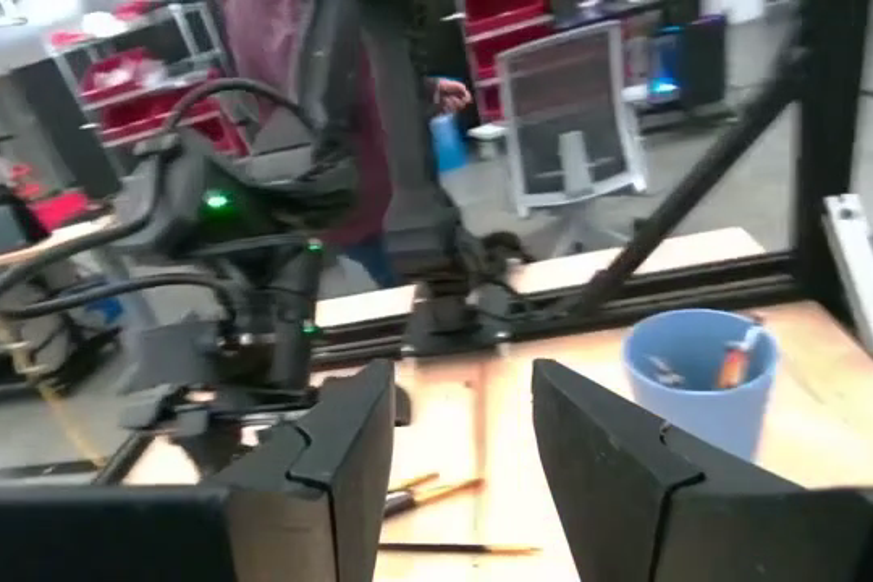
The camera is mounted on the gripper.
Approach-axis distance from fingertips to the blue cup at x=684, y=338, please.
Approximately 23.5 centimeters.
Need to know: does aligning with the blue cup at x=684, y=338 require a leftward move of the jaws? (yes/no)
No.
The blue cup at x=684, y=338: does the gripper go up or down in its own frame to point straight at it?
Down.
